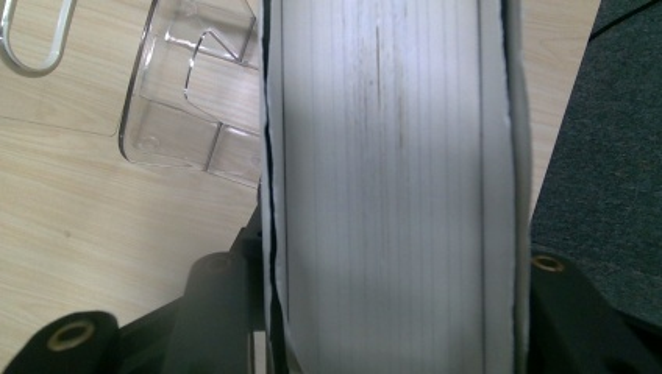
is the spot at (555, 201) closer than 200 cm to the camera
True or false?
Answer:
true
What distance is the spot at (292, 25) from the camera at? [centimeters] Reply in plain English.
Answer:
In this image, the depth of the spot at (292, 25) is roughly 6.3 cm.
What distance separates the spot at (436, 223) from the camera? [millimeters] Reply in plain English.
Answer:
The z-distance from the camera to the spot at (436, 223) is 62 mm.
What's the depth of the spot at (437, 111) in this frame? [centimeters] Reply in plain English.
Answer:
The spot at (437, 111) lies at roughly 6.1 cm from the camera.
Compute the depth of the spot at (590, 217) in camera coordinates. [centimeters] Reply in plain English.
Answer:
The spot at (590, 217) lies at roughly 98.1 cm from the camera.
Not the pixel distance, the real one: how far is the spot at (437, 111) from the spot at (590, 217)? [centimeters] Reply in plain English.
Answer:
Taking depth into account, the spot at (437, 111) and the spot at (590, 217) are 118.5 cm apart.
